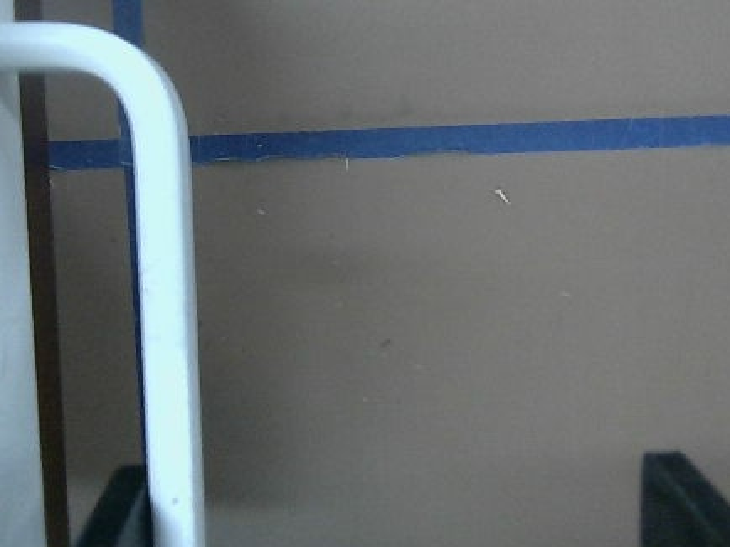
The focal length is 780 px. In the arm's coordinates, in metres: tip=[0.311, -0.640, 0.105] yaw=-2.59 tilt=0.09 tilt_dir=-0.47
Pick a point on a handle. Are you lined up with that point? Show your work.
Handle: pixel (172, 342)
Where the gripper would land: (393, 355)
Gap right in the picture ≈ -0.036 m
Gap up in the picture ≈ 0.035 m
Picture right, in the arm's axes = (cos(yaw), sin(yaw)) = (cos(-2.59), sin(-2.59)) = (-0.852, -0.524)
Picture up, in the arm's axes = (-sin(yaw), cos(yaw)) = (0.524, -0.852)
Move = gap right · picture right + gap up · picture up = -0.036 · (-0.852, -0.524) + 0.035 · (0.524, -0.852) = (0.049, -0.011) m
Goal = tip + move = (0.311, -0.640) + (0.049, -0.011) = (0.360, -0.651) m
Length of the move = √(0.049² + (-0.011)²) = 0.050 m
Lined up (within 0.02 m)? 0.050 ≥ 0.02, so no
